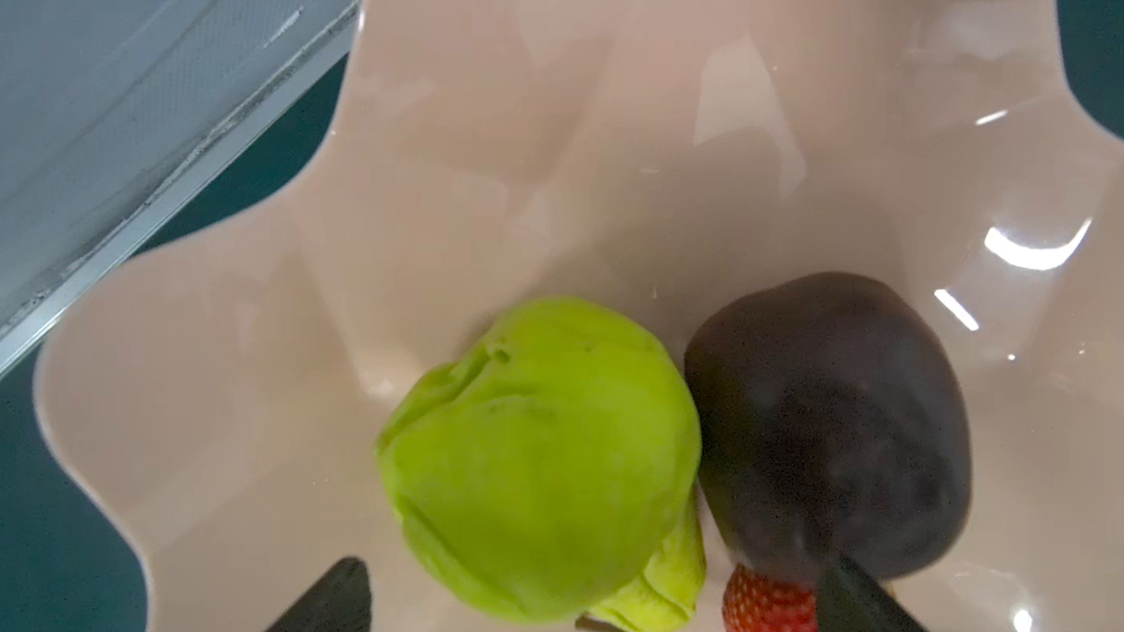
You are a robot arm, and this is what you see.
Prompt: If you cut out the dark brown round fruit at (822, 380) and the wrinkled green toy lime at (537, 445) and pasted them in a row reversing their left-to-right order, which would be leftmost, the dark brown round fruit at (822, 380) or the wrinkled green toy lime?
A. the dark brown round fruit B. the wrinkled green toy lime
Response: A

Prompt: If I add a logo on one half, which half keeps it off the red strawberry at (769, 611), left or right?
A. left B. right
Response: A

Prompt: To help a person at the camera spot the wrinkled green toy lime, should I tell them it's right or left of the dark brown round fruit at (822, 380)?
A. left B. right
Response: A

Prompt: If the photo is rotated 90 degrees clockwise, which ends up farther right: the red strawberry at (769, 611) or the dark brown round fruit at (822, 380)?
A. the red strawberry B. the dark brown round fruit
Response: B

